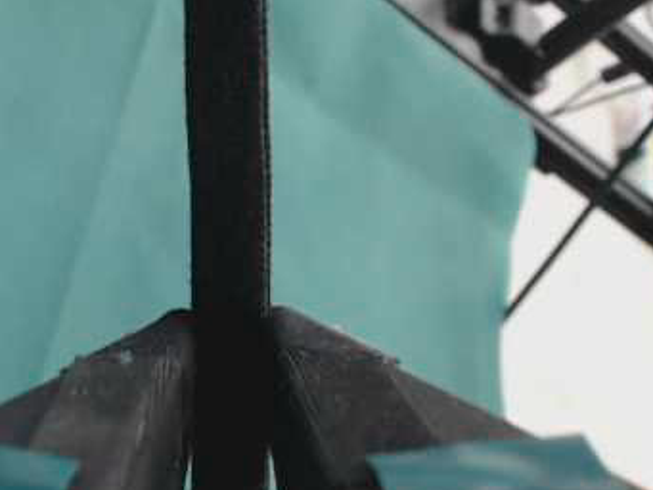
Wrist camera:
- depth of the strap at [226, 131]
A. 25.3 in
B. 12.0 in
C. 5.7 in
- C
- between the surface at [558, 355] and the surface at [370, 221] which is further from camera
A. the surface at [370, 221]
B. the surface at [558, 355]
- B
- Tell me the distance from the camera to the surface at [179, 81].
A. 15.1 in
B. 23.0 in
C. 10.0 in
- B
